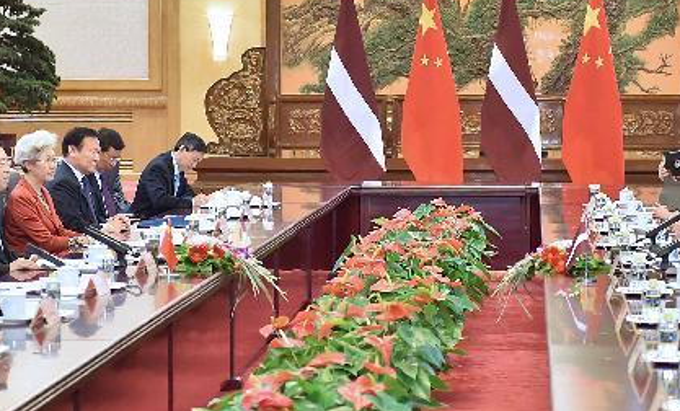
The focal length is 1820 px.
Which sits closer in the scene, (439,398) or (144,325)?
(144,325)

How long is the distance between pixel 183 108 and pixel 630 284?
11.3 m

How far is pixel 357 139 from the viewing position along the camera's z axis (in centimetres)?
1217

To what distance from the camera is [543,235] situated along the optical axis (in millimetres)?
8092

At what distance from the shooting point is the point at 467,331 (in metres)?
8.78

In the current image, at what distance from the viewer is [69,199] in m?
8.62

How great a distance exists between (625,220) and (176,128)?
8703 millimetres

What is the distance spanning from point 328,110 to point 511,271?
18.1ft

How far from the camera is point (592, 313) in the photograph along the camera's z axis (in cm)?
532

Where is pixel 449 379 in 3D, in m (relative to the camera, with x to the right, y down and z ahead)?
(0.44, 0.70, 7.38)

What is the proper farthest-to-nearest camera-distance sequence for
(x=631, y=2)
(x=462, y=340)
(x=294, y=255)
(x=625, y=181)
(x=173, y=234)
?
(x=631, y=2), (x=625, y=181), (x=294, y=255), (x=462, y=340), (x=173, y=234)

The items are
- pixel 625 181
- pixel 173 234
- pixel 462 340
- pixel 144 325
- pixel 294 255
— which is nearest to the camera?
pixel 144 325

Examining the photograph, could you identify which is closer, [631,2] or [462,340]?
[462,340]

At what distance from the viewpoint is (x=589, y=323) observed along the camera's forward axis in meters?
5.07

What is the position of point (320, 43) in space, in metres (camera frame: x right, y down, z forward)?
(-0.18, -1.46, 16.38)

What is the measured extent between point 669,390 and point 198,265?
2674mm

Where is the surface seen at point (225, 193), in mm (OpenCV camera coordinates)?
(-614, -66, 9809)

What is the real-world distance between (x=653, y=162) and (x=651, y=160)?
0.14 meters

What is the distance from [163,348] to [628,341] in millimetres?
1596

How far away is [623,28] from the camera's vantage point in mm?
16177

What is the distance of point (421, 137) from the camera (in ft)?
40.8

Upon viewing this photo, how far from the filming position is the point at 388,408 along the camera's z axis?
3.70 metres

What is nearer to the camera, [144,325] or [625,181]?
[144,325]
